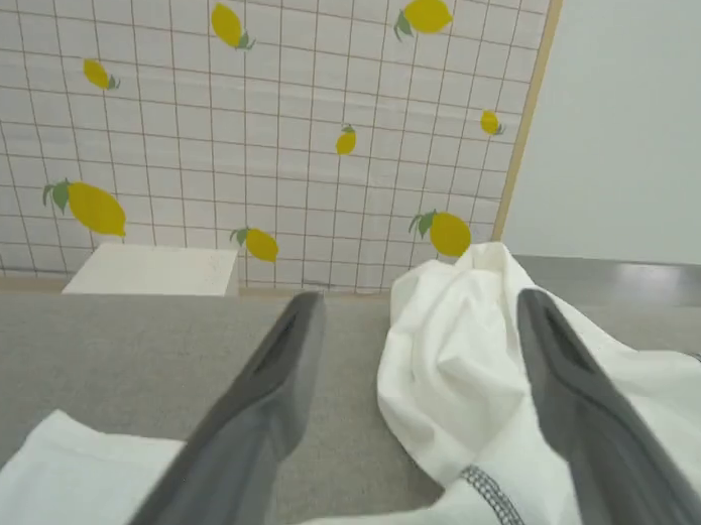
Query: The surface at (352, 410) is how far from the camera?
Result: 28.5 cm
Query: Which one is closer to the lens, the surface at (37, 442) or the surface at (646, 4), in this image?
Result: The surface at (37, 442)
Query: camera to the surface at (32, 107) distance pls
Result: 77.3 cm
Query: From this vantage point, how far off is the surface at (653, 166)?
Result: 105.8 cm
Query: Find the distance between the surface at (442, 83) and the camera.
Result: 78.4 cm
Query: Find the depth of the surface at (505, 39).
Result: 75.7 cm
